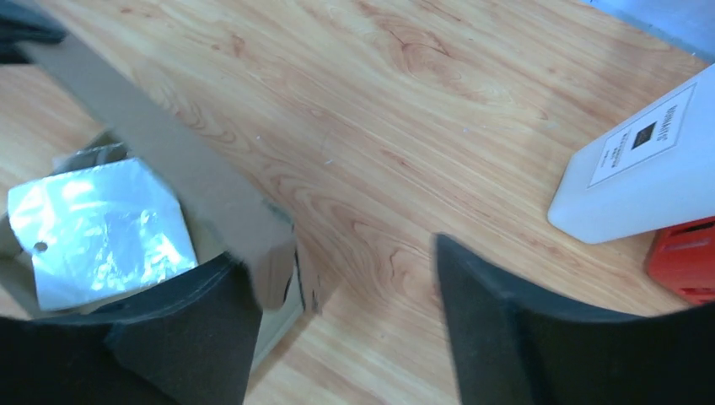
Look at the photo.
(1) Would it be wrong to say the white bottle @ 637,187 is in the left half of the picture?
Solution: Yes
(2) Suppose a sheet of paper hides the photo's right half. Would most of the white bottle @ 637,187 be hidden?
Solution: Yes
